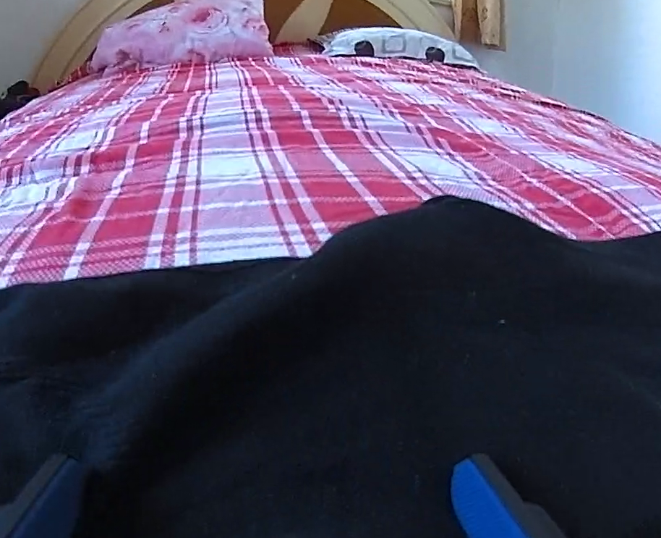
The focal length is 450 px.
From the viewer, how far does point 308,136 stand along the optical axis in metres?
0.400

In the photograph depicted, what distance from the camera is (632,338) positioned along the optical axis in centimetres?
15.8

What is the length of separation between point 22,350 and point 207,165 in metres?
0.236

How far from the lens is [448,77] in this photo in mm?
1069

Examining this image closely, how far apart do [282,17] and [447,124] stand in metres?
1.466

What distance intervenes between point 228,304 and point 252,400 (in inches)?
1.30

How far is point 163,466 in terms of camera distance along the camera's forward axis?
98mm

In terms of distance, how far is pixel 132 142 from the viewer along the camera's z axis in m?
0.390

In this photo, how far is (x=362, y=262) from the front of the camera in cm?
15.7

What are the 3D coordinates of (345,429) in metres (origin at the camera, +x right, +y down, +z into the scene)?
(0.005, 0.043, 0.114)

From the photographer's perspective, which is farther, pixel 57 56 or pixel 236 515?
pixel 57 56

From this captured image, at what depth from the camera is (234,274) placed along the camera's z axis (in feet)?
0.541

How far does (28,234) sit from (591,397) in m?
0.294

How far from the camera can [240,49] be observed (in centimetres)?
118.8

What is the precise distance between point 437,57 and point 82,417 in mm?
1674

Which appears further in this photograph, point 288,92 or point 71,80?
point 71,80

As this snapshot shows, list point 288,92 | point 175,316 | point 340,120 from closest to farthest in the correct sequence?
point 175,316
point 340,120
point 288,92

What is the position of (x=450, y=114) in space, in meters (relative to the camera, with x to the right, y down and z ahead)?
(0.170, -0.216, 0.573)

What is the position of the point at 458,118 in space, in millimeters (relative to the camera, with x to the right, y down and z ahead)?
(174, -204, 555)

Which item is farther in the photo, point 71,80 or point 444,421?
point 71,80

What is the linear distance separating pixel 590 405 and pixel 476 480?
0.063m

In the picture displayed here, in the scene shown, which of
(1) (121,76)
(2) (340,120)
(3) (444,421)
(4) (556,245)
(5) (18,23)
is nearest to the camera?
(3) (444,421)

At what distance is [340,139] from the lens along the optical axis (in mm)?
400
